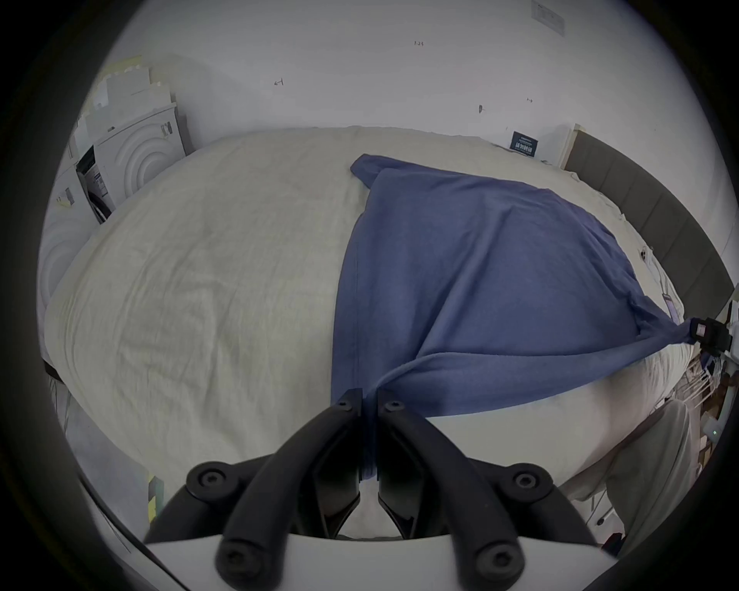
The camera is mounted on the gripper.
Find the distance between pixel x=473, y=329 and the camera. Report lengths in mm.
173

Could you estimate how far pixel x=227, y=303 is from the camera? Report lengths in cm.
18.2

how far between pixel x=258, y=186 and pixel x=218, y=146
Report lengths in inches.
29.1

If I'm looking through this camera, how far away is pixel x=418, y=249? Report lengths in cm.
22.5

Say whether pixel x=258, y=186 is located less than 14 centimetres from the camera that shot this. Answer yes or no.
no

